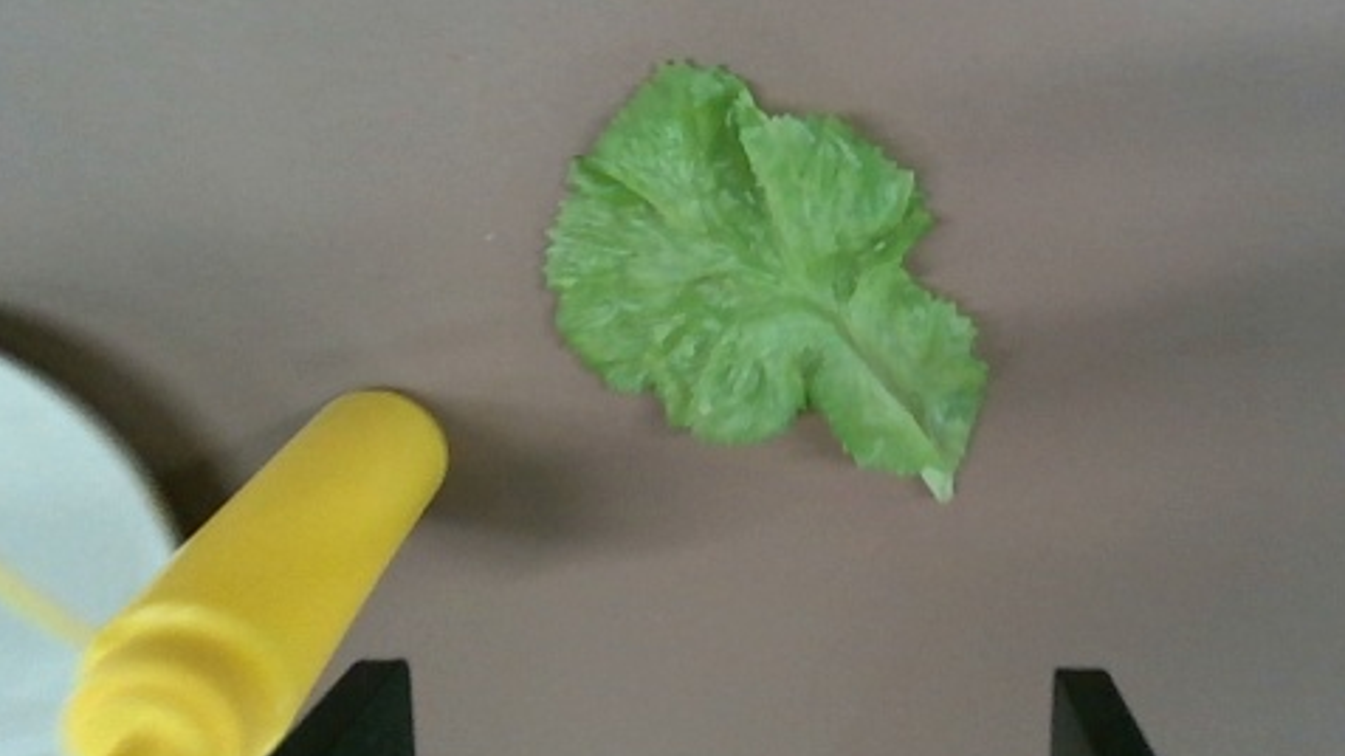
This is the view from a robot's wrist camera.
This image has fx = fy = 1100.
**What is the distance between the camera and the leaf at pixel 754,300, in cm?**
Approximately 35.3 centimeters

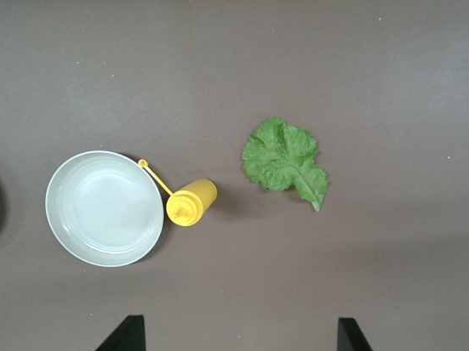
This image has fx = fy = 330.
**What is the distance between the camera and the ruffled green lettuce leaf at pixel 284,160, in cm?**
Approximately 53.8 centimeters

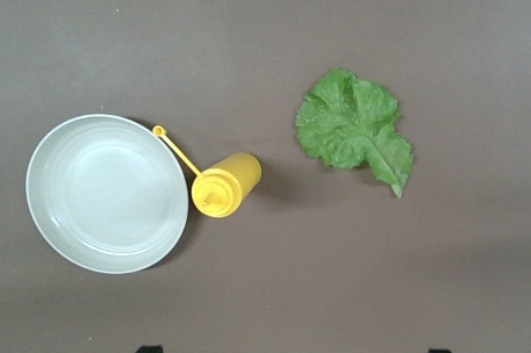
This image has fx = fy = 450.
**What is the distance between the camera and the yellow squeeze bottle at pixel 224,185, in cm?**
Approximately 40.9 centimeters

